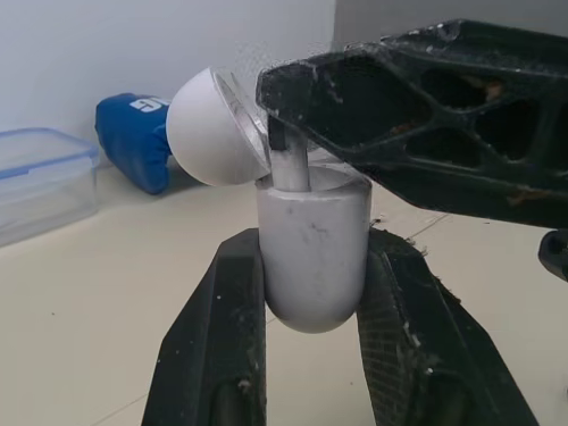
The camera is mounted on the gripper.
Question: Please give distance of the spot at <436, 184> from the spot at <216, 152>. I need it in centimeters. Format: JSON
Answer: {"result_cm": 4}

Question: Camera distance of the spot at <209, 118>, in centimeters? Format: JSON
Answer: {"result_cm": 7}

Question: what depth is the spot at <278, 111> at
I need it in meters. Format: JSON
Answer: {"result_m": 0.07}

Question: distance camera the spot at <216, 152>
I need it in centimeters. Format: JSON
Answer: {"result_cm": 7}

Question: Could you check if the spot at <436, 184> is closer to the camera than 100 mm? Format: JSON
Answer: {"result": true}

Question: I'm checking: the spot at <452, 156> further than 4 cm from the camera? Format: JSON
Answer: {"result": true}

